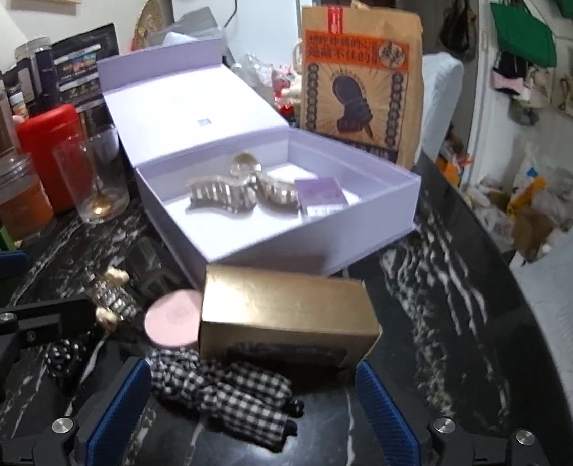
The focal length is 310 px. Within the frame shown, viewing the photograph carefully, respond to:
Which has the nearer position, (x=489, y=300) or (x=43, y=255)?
(x=489, y=300)

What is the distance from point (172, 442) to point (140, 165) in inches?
11.85

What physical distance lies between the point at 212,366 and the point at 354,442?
9.3cm

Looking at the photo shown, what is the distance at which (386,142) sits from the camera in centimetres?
37.9

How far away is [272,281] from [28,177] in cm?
34.8

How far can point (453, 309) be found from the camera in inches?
8.71

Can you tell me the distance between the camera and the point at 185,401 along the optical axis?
0.148 metres

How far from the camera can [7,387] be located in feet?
0.482

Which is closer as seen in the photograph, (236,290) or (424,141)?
(236,290)

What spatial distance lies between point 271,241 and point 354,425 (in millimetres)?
126

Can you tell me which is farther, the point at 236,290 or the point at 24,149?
the point at 24,149

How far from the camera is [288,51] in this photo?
3.304ft

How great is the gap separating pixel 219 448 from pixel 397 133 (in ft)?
1.239

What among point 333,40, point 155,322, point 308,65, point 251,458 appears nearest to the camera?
point 251,458

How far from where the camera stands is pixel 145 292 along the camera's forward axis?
200 mm

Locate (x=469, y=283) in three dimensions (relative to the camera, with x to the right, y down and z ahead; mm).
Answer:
(169, 40, 247)

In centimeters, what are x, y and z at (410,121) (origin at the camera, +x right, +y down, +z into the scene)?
(15.5, -14.2, 35.0)

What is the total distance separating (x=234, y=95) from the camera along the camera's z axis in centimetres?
45.3

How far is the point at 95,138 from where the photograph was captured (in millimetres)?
290

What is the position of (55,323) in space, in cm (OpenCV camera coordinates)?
(-9.5, 3.5, 9.8)

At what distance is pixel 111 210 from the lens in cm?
34.2

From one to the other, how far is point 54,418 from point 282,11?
1225 mm

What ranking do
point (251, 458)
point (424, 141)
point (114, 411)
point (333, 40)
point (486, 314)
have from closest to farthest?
point (114, 411) → point (251, 458) → point (486, 314) → point (333, 40) → point (424, 141)
